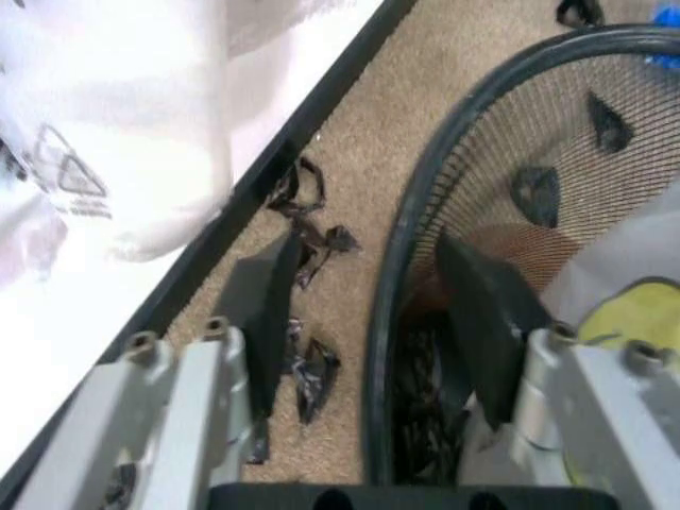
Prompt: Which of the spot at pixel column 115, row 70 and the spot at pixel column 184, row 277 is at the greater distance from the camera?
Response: The spot at pixel column 184, row 277

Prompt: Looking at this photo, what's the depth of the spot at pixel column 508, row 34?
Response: 48.1 cm

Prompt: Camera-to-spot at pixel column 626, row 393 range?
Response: 6.7 cm

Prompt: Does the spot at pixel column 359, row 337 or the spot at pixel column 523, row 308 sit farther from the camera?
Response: The spot at pixel column 359, row 337

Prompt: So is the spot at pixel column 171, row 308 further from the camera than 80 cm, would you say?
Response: Nope

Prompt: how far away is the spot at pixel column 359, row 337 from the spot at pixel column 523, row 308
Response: 27.9 cm

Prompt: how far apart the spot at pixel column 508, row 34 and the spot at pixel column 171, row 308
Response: 50.8 cm

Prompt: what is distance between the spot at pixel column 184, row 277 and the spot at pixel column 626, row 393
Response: 35.1 cm

